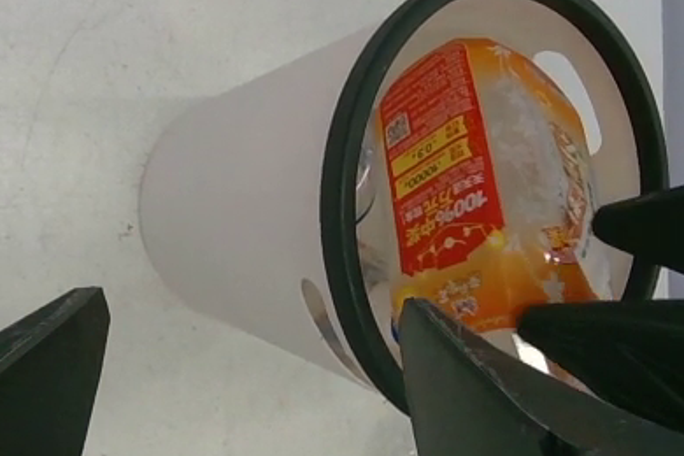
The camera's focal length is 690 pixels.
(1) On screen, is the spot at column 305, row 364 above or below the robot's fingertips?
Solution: The spot at column 305, row 364 appears below the robot's fingertips in the picture.
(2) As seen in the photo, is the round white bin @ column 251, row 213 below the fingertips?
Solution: No.
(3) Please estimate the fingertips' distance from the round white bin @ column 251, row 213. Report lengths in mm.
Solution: The round white bin @ column 251, row 213 is 164 millimeters away.
